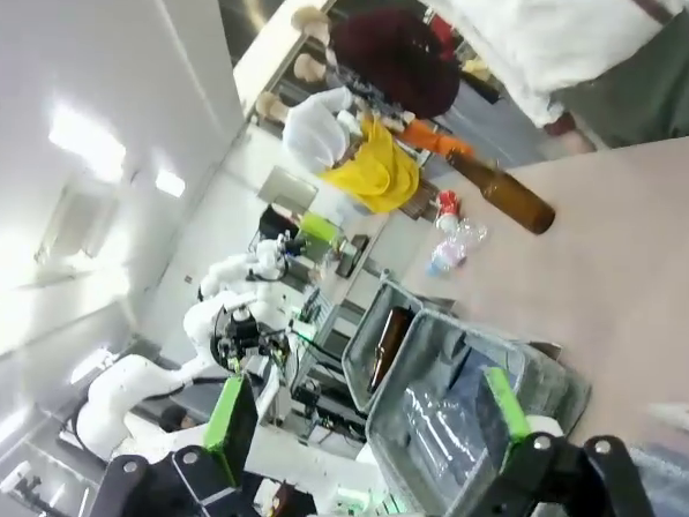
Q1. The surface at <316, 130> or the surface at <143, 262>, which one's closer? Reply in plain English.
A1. The surface at <316, 130>.

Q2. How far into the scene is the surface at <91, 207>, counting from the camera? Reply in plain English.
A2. 276 centimeters or so.

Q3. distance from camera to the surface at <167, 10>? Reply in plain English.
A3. The surface at <167, 10> sits about 230 centimeters away.

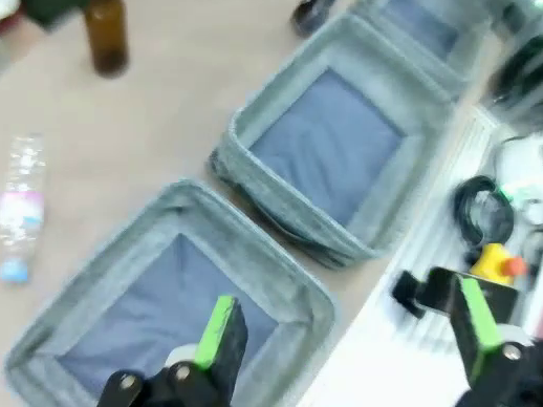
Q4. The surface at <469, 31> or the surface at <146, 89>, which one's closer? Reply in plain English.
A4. The surface at <146, 89>.

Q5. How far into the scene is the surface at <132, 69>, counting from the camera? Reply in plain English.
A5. 48 centimeters or so.

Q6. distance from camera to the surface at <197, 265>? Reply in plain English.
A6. The surface at <197, 265> sits about 42 centimeters away.

